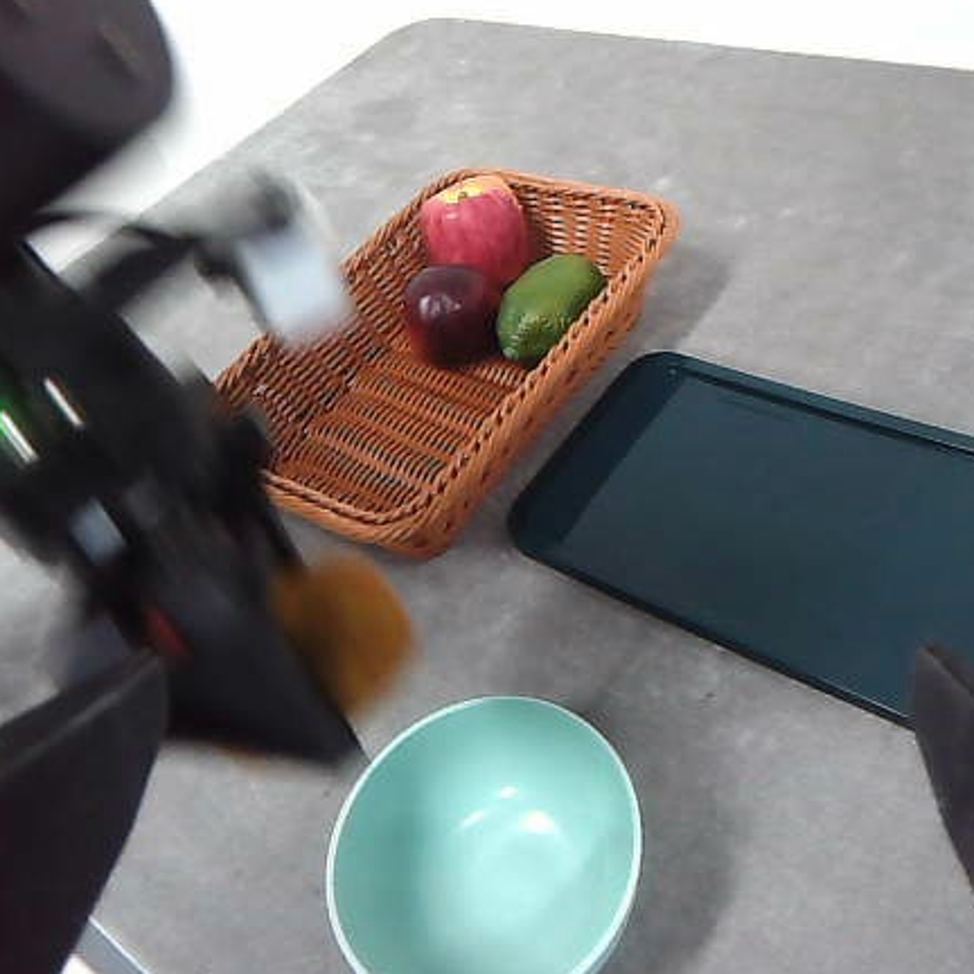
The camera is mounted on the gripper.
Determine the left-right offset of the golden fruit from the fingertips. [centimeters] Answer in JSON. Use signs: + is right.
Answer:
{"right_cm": -5.7}
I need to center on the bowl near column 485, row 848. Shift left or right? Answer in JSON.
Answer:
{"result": "left"}
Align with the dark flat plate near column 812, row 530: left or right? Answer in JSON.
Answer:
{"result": "right"}
